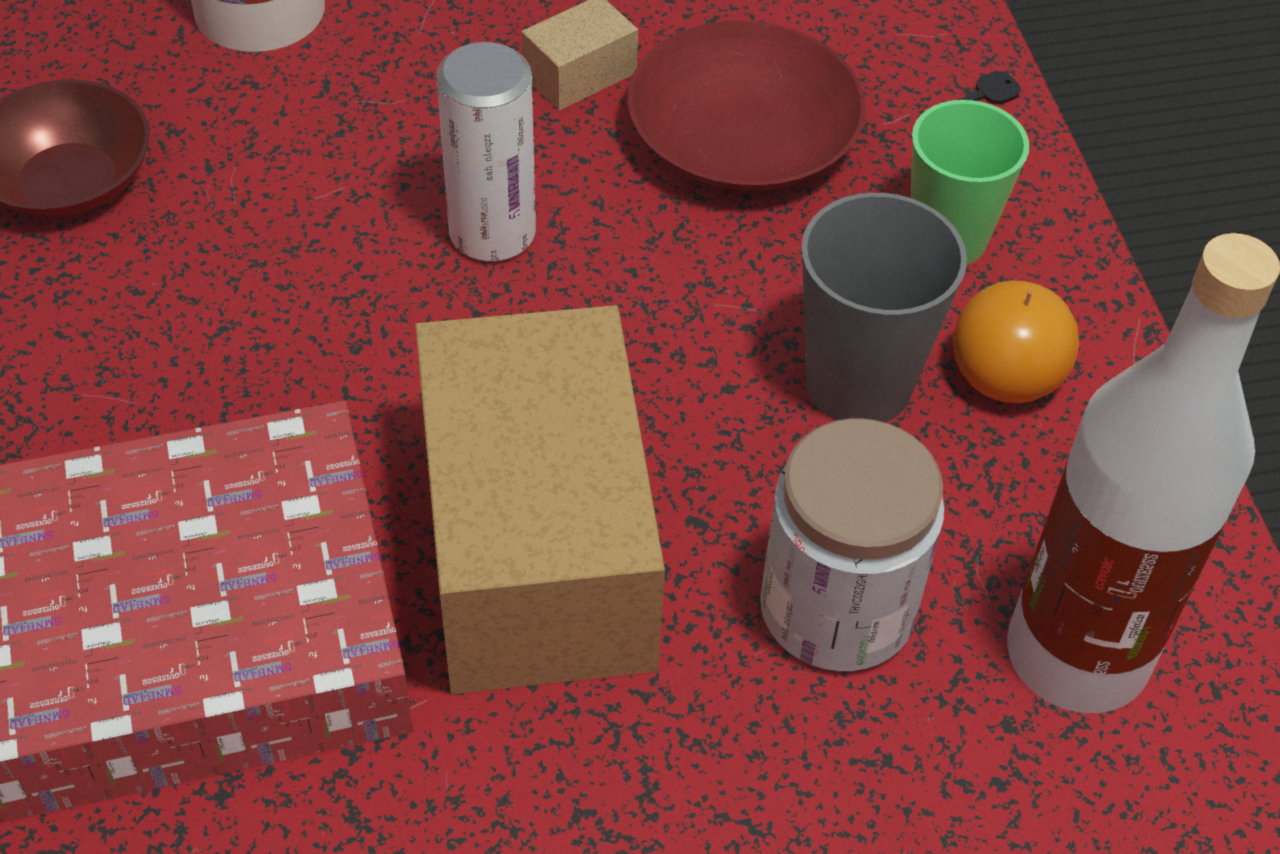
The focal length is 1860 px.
Which is further off, the can located at (488, 150) or the key located at (995, 88)?
Answer:
The key.
From where the camera sits, does the bottle located at (1144, 496) lie nearer than the cup located at (971, 154)? Return a boolean.
Answer:
True
Give me the direct distance from the cup located at (971, 154) to the can located at (488, 150). (in cm)
Answer:
Approx. 30 cm.
Calculate the distance from point (964, 451) to the bottle located at (1144, 496). (in cm)
Answer:
Approx. 25 cm.
What's the depth to point (560, 151)? (in cm)
Answer:
Approx. 119 cm.
point (1166, 302) further from lens than point (106, 776)
Return a boolean.
Answer:
True
I'd like the distance from the camera to point (746, 84). (in cm)
Answer:
Approx. 123 cm.
